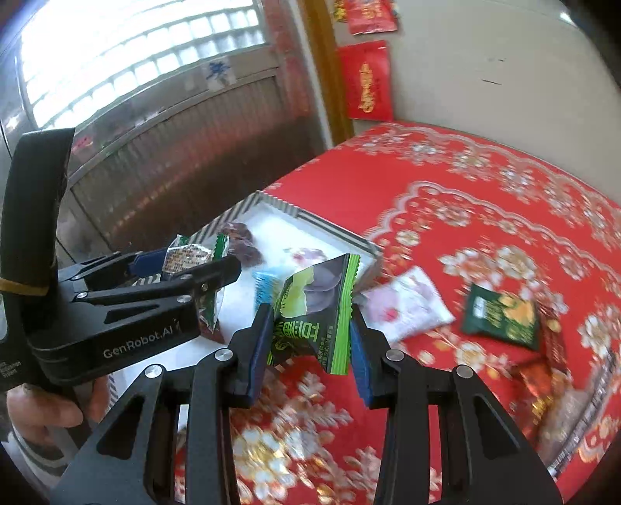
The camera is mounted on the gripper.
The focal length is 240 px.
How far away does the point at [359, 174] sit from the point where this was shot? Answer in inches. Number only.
15.5
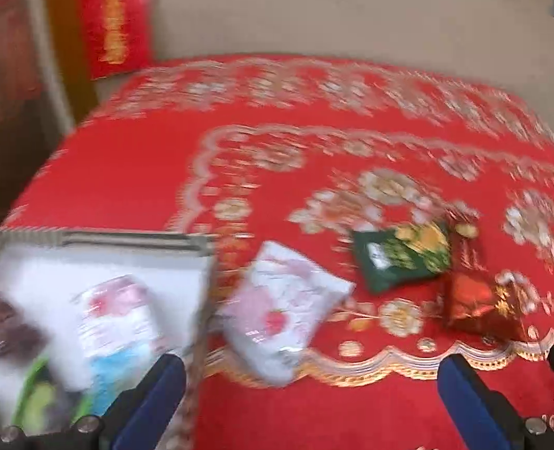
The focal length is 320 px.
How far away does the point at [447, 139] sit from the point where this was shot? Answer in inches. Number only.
14.2
